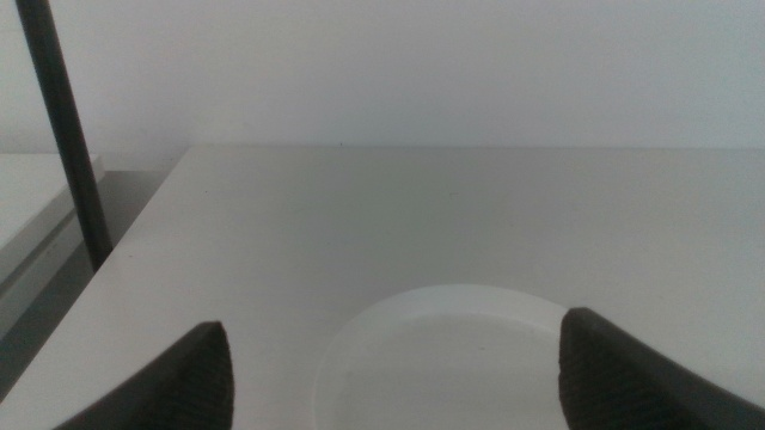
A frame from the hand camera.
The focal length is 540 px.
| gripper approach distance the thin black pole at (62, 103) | 11.4 inches |
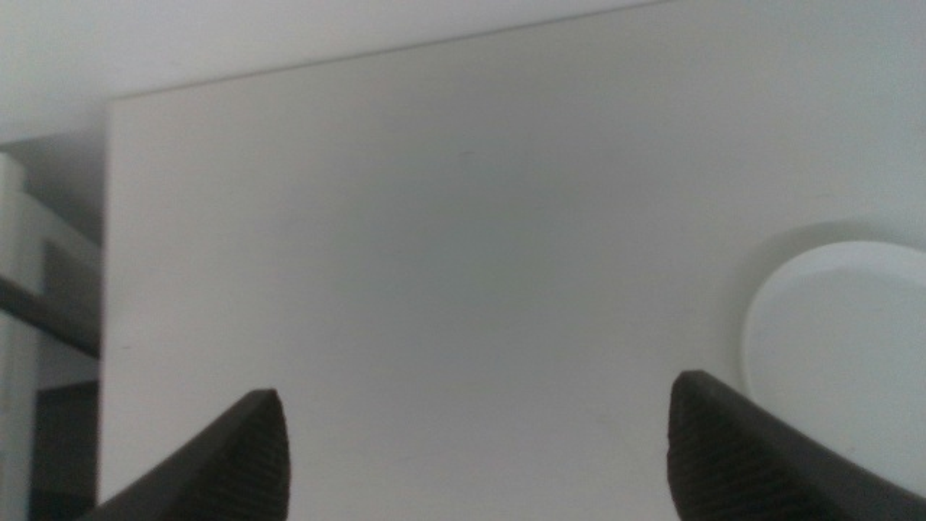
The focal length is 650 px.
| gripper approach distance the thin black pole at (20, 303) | 10.8 inches |
